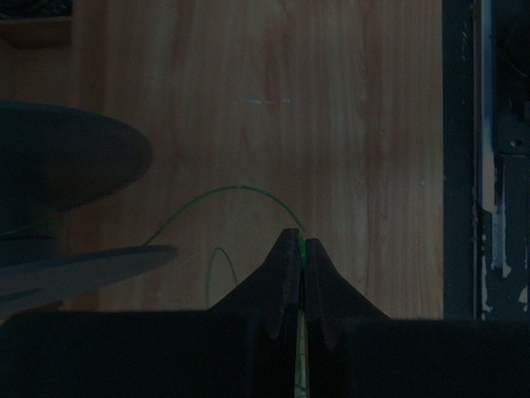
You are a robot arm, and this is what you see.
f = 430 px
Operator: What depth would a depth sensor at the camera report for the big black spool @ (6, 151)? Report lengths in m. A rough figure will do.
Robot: 0.20 m
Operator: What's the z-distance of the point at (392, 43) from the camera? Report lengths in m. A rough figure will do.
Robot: 0.40 m
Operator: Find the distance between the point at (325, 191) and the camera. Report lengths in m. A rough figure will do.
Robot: 0.39 m
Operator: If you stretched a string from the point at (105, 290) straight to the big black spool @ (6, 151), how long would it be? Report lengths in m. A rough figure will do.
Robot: 0.24 m
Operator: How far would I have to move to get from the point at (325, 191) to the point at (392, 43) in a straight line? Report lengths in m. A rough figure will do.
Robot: 0.16 m
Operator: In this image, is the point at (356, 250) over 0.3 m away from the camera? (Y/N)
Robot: Y
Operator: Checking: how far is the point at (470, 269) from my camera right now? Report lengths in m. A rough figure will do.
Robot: 0.38 m
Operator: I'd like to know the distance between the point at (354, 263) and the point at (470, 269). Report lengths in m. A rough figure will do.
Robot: 0.11 m
